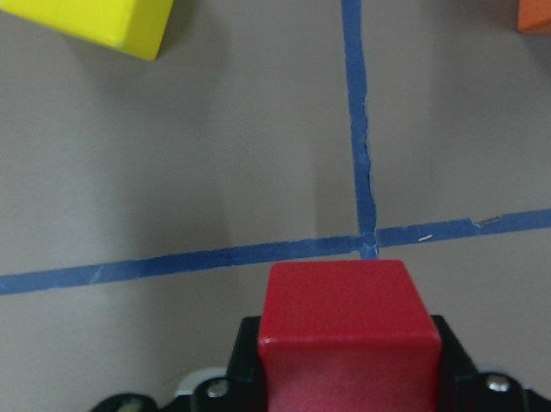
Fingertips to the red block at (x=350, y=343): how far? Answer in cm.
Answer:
3.6 centimeters.
